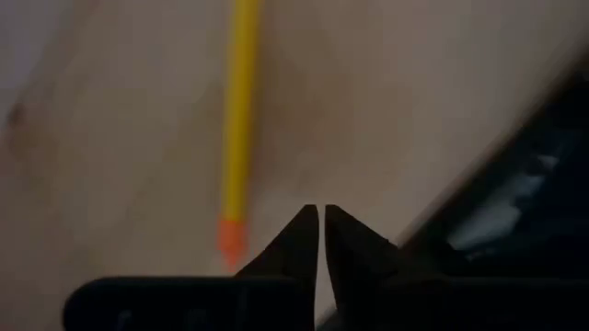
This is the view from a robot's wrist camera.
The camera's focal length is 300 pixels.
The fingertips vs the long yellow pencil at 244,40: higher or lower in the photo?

The fingertips are lower in the photo.

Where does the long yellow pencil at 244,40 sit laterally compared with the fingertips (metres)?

Lining my fingers up with the long yellow pencil at 244,40 takes a sideways move of 0.028 metres to the left.

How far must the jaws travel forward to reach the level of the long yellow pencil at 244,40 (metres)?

Along where the gripper points, the separation between its tips and the long yellow pencil at 244,40 is 0.014 metres.

